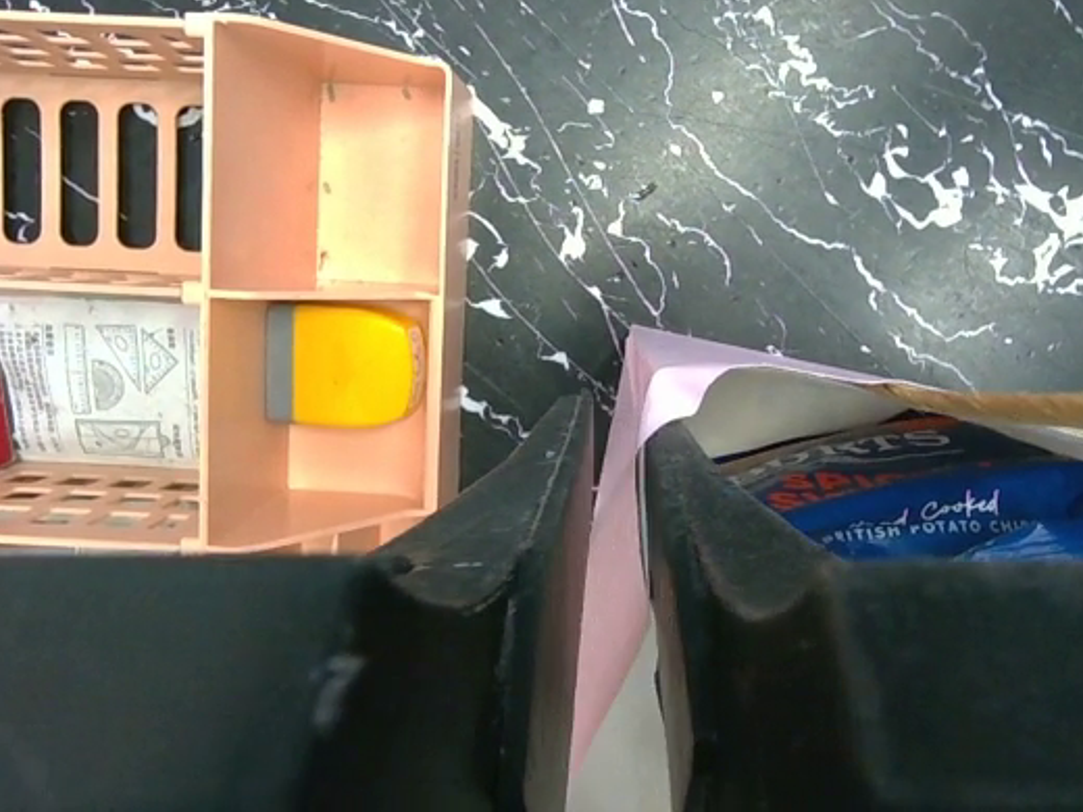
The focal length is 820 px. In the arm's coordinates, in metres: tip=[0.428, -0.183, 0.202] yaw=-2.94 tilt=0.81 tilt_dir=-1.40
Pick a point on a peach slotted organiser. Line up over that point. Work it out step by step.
Peach slotted organiser: pixel (334, 136)
Going straight down, the gripper lands at: (613, 337)
Gap right in the image ~ -0.111 m
Gap up in the image ~ 0.081 m
Image right, in the arm's axes = (cos(yaw), sin(yaw)) = (cos(-2.94), sin(-2.94)) = (-0.980, -0.200)
Image up, in the arm's axes = (-sin(yaw), cos(yaw)) = (0.200, -0.980)
Move = gap right * image right + gap up * image up = -0.111 * (-0.980, -0.200) + 0.081 * (0.200, -0.980) = (0.125, -0.057) m
Goal = tip + move = (0.428, -0.183) + (0.125, -0.057) = (0.553, -0.240) m
Distance to move = sqrt(0.125**2 + (-0.057)**2) = 0.137 m
Already lined up (within 0.02 m)? 0.137 >= 0.02, so no
